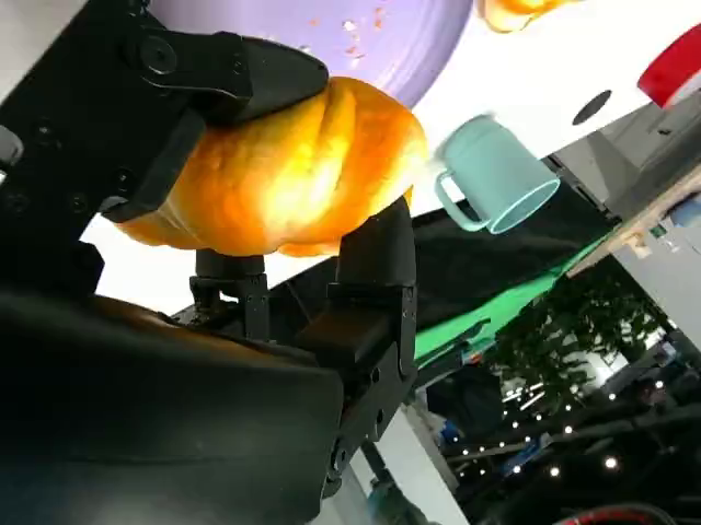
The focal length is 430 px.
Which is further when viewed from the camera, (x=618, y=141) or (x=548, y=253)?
(x=618, y=141)

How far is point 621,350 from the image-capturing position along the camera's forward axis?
11.909 feet

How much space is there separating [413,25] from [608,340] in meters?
4.02

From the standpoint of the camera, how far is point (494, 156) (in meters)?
0.39

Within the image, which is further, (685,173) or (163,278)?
(685,173)

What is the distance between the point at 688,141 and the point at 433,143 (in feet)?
4.65

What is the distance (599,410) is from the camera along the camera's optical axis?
4.00 metres

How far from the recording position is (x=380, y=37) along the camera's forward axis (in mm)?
250

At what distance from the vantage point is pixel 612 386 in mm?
3942

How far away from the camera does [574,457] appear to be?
13.254 feet

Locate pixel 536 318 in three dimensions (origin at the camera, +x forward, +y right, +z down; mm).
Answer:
(3922, 1699, 478)

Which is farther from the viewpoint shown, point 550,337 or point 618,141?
point 550,337

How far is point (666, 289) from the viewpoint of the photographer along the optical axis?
2.00 metres

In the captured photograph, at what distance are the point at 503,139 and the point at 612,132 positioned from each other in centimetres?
144.0

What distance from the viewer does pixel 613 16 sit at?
382 mm

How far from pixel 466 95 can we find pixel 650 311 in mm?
3878

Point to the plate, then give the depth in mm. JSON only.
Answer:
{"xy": [363, 38], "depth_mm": 245}

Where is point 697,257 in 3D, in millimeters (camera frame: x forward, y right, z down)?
(1761, 1436, -39)
